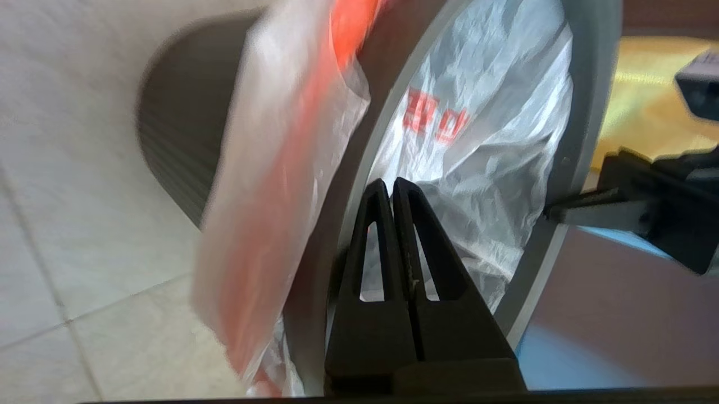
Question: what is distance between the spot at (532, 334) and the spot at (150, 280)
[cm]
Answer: The distance is about 127.2 centimetres.

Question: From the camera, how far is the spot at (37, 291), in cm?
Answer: 30.3 centimetres from the camera.

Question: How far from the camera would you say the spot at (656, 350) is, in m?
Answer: Maybe 1.000 metres.

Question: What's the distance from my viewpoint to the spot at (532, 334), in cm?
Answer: 127.1 centimetres.

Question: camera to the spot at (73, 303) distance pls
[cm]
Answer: Roughly 32.2 centimetres from the viewpoint.

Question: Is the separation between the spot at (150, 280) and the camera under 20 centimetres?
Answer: no

